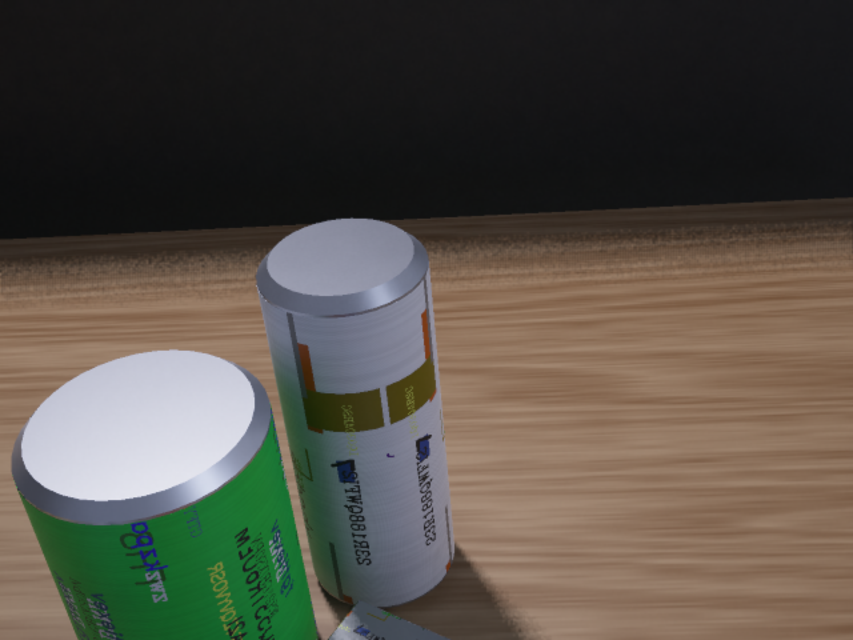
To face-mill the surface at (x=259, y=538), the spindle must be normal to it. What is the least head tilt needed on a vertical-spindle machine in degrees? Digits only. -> 90
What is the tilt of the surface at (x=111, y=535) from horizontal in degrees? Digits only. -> 90
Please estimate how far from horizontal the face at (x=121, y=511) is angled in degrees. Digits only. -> 45
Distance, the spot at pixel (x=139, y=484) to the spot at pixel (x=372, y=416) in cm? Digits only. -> 7.6
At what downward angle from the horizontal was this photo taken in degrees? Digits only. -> 35
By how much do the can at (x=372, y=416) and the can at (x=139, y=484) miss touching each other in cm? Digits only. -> 0.9
